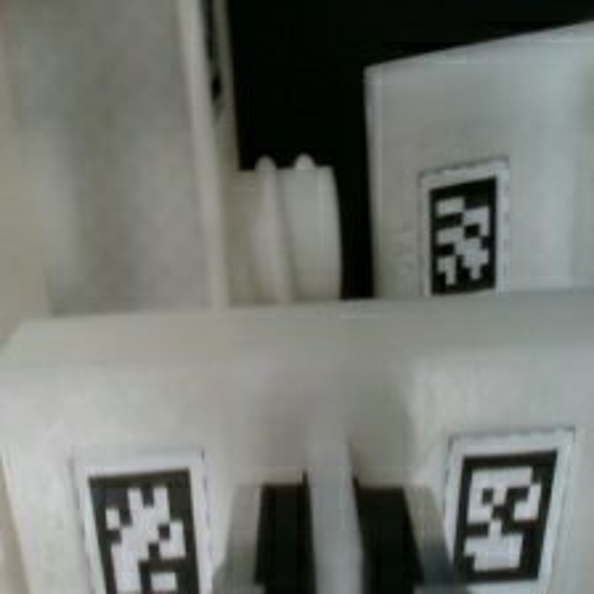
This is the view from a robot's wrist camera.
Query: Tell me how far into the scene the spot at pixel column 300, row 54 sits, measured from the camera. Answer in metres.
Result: roughly 0.123 m
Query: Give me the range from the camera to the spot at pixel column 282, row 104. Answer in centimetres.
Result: roughly 12.5 cm
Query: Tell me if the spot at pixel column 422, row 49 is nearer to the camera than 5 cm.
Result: no
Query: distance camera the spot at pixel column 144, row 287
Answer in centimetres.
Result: roughly 12.6 cm
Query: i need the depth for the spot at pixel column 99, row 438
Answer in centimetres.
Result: roughly 7.3 cm
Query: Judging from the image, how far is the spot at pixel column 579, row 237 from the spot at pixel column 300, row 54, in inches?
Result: roughly 3.4 in
